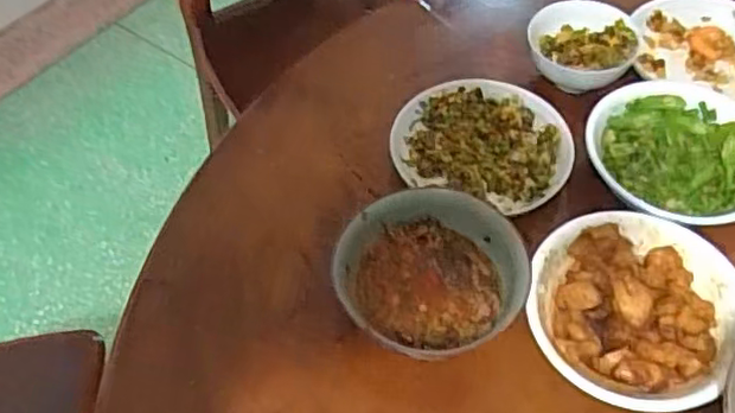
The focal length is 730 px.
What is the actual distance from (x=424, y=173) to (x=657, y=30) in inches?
13.94

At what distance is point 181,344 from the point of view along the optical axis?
656 mm

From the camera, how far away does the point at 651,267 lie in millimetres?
639

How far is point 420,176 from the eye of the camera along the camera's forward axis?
733 mm

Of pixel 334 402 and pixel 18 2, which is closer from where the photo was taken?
pixel 334 402

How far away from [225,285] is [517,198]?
0.290m

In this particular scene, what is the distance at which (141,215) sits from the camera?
1681 millimetres

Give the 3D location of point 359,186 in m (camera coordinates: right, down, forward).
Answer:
(-0.008, -0.020, 0.736)

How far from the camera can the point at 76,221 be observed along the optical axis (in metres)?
1.669

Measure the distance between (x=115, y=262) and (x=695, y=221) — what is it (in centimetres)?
127.5

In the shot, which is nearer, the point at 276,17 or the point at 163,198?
the point at 276,17

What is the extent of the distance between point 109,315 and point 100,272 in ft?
0.346

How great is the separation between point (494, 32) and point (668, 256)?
0.356 metres

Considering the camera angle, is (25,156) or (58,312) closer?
(58,312)

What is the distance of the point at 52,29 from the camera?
6.496ft

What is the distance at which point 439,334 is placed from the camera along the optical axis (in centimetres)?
61.5

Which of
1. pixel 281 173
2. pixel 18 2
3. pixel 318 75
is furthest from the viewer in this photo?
pixel 18 2

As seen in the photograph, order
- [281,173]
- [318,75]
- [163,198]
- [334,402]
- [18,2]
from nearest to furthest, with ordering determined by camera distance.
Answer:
[334,402] → [281,173] → [318,75] → [163,198] → [18,2]

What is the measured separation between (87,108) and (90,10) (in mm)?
332

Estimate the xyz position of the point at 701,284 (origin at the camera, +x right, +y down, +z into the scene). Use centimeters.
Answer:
(28.8, 6.7, 63.3)

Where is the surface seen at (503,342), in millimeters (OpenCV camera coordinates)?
(112, 112, 608)

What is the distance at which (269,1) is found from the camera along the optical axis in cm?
143.9

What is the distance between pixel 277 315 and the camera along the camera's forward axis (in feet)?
2.164
